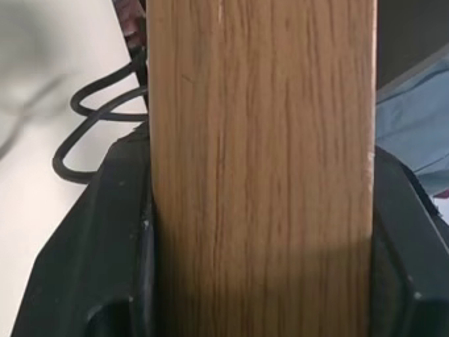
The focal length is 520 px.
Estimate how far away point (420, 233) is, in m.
0.065
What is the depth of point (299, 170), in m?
0.066
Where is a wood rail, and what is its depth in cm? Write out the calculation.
Location: (262, 107)
Edges: (150, 94), (374, 94)
Apparent size = 374 - 150 = 224 px
True size ≈ 2.9 cm
Depth = focal length × true size / apparent size = 520 × 2.9 / 224 = 6.7 cm
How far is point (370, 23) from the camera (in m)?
0.067
